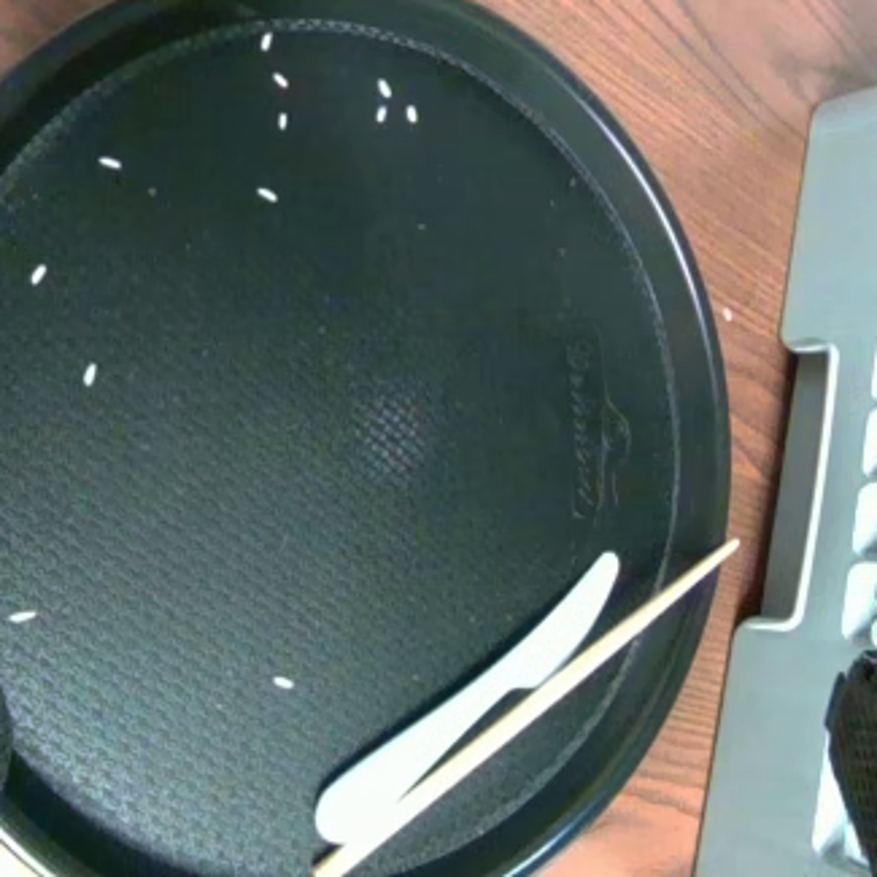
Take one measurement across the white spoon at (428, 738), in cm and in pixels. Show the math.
Real size ≈ 16.5 cm
Endpoints: (318, 831), (614, 583)
Size in pixels = √((614 − 318)² + (831 − 583)²) = 386 px
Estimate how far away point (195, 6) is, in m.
0.301
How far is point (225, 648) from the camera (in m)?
0.301
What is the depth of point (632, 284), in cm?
42.0
